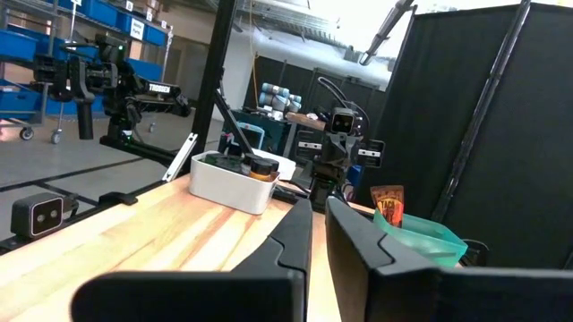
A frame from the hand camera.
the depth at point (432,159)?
Approx. 1.39 m
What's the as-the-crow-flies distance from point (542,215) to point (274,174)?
Approx. 1.27 m
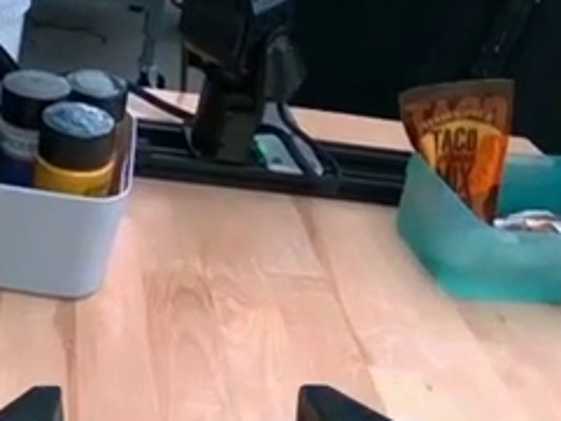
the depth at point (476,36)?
Approx. 1.39 m
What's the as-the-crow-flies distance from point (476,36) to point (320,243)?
Approx. 0.89 m
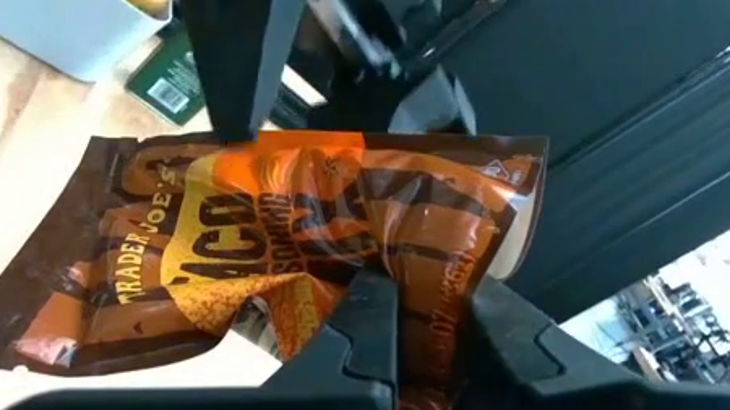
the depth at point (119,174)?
Approx. 0.13 m
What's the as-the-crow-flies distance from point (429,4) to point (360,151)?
Approx. 0.11 m
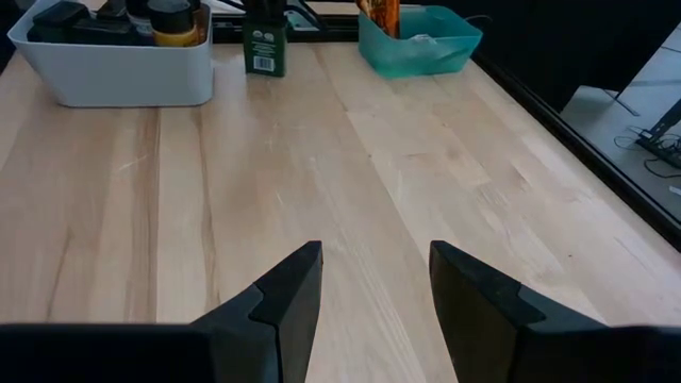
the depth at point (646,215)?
Approx. 0.41 m
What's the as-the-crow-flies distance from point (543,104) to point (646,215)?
Approx. 0.21 m
